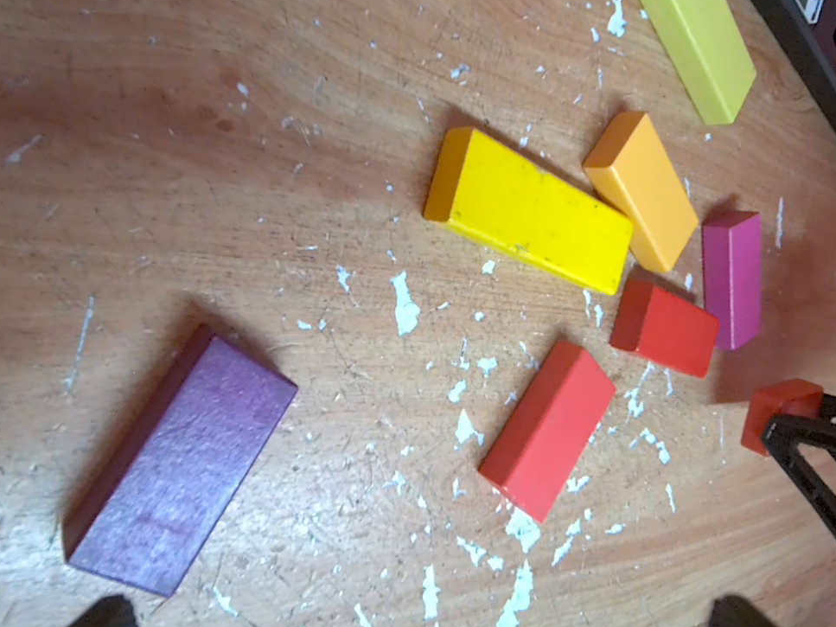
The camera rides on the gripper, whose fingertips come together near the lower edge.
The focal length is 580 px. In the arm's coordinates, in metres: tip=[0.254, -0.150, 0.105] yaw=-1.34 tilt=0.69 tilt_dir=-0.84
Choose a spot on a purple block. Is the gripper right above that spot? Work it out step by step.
Purple block: pixel (182, 463)
Spot straight below the gripper: (255, 460)
Offset right in the picture ≈ -0.018 m
Offset up in the picture ≈ 0.004 m
Picture right, in the arm's axes = (cos(yaw), sin(yaw)) = (cos(-1.34), sin(-1.34)) = (0.229, -0.973)
Picture up, in the arm's axes = (-sin(yaw), cos(yaw)) = (0.973, 0.229)
Move = offset right * picture right + offset up * picture up = -0.018 * (0.229, -0.973) + 0.004 * (0.973, 0.229) = (0.000, 0.018) m
Goal = tip + move = (0.254, -0.150) + (0.000, 0.018) = (0.254, -0.132) m
Distance to move = sqrt(0.000^2 + 0.018^2) = 0.018 m
Lined up (within 0.02 m)? 0.018 < 0.02, so yes
